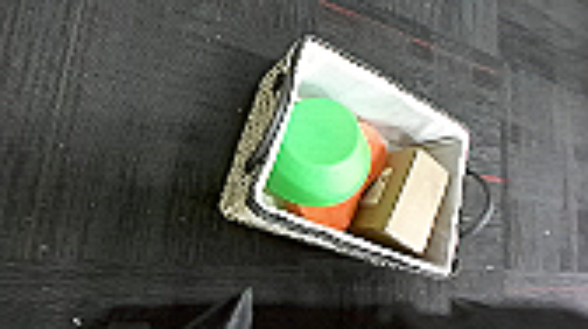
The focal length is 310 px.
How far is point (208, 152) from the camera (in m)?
0.556
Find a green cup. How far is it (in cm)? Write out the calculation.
Pixel: (320, 166)
Opposite edges: (308, 203), (342, 107)
Size in the image = √((342 − 308)² + (203 − 107)²) = 102 px
True size ≈ 16.9 cm
Depth = focal length × true size / size in the image = 310 × 16.9 / 102 = 51.4 cm
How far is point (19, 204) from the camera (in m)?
0.435
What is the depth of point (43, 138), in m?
0.455
